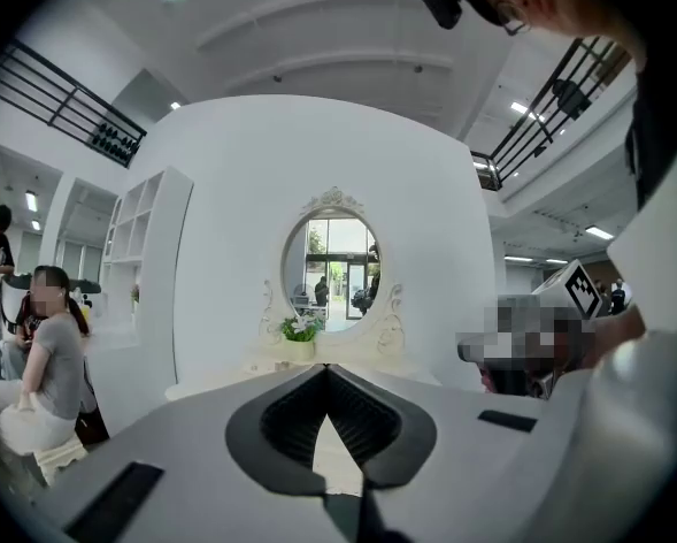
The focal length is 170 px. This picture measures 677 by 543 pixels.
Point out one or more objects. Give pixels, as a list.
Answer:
- oval mirror [330,257]

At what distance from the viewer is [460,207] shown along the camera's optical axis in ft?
2.551

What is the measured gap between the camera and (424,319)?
70.5 cm

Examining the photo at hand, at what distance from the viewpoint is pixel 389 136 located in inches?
33.65

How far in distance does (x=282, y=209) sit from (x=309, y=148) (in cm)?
41.4

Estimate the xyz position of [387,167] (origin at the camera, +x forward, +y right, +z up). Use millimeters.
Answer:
(820, 261, 544)

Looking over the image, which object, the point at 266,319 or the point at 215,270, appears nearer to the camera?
the point at 266,319

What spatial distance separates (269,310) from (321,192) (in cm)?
62.8

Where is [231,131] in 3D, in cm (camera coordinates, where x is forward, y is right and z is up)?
(104.7, -84.9, 115.0)

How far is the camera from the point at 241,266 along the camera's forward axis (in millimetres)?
839

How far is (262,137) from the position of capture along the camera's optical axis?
0.970 m

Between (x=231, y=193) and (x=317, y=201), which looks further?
(x=231, y=193)

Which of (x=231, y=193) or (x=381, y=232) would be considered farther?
(x=231, y=193)

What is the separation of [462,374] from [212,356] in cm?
135.1

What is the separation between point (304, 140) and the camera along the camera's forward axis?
2.944 ft

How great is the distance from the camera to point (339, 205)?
790 millimetres

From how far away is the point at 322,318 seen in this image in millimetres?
780

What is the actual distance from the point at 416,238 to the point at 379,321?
1.343ft
